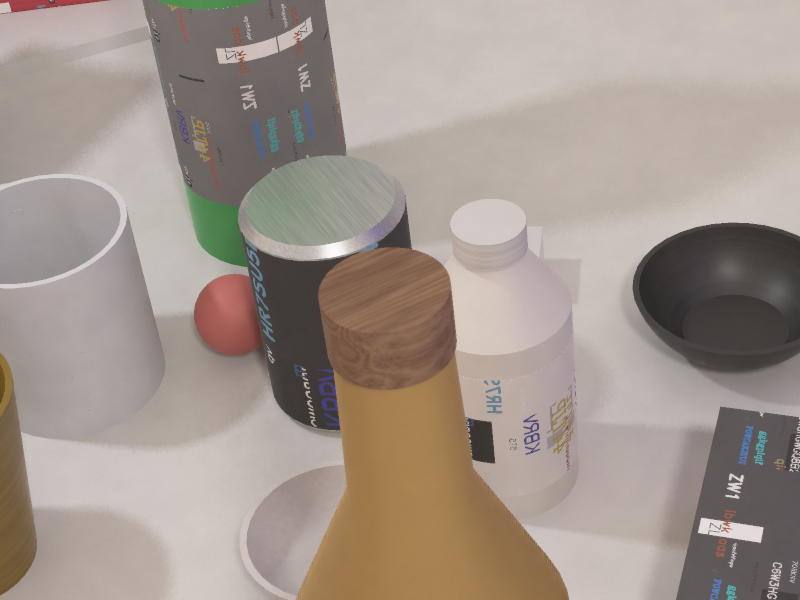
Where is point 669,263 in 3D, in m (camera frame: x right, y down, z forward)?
(0.131, -0.018, 0.809)

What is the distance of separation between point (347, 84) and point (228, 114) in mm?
201

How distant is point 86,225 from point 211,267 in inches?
3.54

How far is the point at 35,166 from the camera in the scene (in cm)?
96.7

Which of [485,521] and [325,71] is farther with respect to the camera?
[325,71]

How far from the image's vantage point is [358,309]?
369mm

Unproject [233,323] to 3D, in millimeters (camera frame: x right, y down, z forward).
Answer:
(-79, 11, 795)

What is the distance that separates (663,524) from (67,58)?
0.53m

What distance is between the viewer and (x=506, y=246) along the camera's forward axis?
0.65 m

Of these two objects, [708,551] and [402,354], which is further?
[708,551]

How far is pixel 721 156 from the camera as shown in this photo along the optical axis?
0.91 m

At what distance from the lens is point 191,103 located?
2.677 ft

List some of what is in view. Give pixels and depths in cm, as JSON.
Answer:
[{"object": "bowl", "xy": [724, 294], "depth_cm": 81.4}, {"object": "ball", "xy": [228, 315], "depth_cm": 79.5}]

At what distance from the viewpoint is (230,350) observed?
80.5 cm

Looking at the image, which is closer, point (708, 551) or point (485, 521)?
point (485, 521)

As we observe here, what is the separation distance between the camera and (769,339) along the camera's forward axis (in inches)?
30.95

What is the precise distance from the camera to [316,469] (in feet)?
2.36

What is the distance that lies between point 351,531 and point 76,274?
0.35 metres
